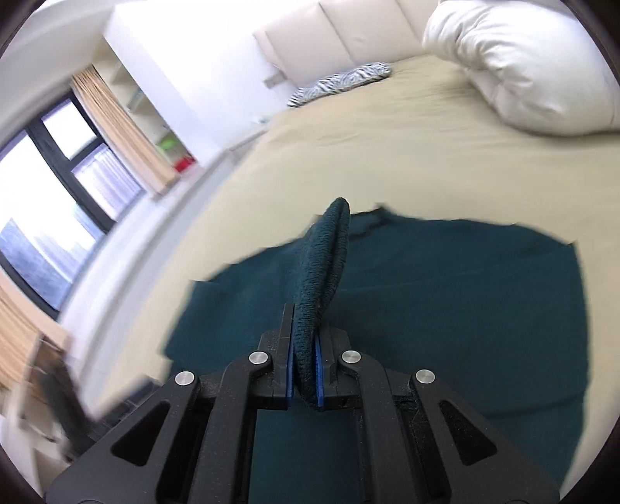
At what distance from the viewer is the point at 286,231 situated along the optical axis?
1.279 ft

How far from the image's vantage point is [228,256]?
16.98 inches

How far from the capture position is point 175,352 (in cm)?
30.4

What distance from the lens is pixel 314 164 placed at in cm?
52.5

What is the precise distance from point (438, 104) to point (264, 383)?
695mm

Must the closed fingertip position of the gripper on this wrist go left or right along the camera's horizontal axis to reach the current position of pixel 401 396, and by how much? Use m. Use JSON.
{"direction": "right", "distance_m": 0.030}

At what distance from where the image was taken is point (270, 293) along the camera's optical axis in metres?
0.30

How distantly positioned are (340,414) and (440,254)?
177mm

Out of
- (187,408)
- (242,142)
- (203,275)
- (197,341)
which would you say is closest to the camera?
(187,408)

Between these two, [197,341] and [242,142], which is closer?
[197,341]

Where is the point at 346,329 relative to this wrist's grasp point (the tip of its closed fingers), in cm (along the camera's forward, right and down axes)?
(8.6, 3.6, 3.8)

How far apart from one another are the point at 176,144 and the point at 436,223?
8.835 ft

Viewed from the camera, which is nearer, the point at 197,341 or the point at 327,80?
the point at 197,341

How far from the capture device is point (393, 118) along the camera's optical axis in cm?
53.0

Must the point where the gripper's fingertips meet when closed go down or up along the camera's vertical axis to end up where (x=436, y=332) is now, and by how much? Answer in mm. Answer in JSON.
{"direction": "down", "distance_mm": 32}

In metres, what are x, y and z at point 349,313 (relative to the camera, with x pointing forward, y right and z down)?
(0.226, 0.042, 0.061)

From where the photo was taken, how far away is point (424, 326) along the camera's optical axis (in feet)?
0.59

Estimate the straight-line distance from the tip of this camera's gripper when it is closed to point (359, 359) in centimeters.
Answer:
5.3

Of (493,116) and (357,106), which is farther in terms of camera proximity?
(357,106)

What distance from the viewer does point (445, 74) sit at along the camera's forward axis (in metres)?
0.63

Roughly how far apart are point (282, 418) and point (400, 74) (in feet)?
4.29

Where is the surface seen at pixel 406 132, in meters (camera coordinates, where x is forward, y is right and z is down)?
(0.442, 0.215, -0.251)

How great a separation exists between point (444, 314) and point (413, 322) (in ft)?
0.09

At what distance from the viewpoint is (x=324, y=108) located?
92.1 cm

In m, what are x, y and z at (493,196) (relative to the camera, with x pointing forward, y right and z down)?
(0.226, 0.232, -0.066)

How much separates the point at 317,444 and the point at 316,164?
1.691 feet

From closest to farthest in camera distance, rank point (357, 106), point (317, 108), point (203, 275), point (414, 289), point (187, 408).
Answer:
point (187, 408), point (414, 289), point (203, 275), point (357, 106), point (317, 108)
